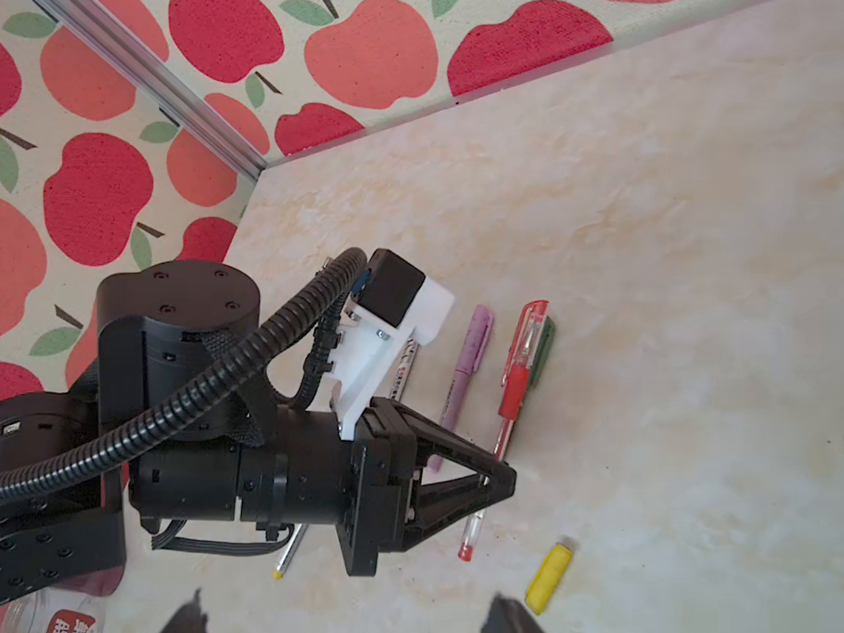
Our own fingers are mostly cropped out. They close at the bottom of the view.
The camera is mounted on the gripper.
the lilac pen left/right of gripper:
right
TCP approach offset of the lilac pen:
13.3 inches
